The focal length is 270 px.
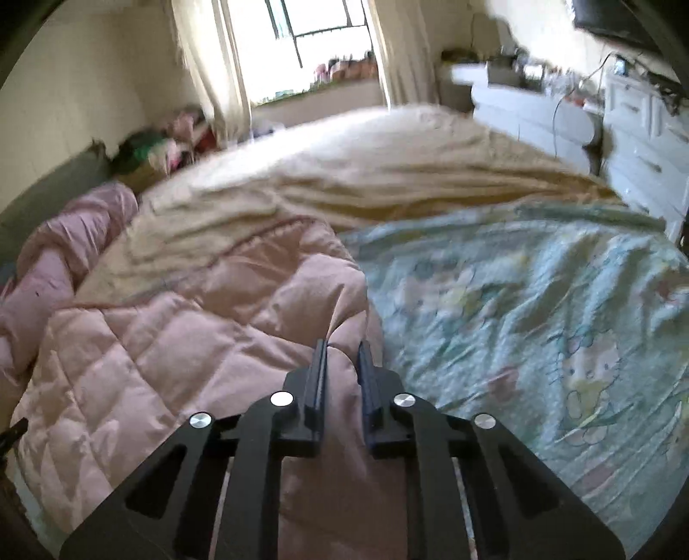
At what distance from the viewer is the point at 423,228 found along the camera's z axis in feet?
1.035

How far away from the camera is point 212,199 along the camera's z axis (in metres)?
0.662

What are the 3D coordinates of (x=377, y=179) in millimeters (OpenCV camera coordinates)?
(65, -192, 462)

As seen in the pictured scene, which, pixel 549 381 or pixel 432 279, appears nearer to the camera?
pixel 549 381

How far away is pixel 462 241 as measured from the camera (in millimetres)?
285

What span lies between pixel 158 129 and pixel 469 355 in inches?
89.88

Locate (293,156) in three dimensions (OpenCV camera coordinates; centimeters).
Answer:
(-15.8, -40.2, 76.0)

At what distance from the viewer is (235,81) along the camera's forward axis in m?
1.652

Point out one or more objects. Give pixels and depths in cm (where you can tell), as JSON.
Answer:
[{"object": "garment", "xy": [193, 336]}, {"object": "printed sheet", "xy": [538, 323], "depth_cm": 19.0}]

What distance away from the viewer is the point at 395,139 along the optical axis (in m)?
0.668

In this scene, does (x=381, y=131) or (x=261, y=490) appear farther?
(x=381, y=131)

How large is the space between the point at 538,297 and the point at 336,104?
2.531m

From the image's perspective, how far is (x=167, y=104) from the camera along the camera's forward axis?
5.700ft

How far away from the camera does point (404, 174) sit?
1.513 ft

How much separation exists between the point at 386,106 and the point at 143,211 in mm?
2123

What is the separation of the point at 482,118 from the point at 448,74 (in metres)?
0.651

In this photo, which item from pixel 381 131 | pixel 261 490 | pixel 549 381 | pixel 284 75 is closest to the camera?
pixel 261 490

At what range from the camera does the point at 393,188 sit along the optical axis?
41.8cm
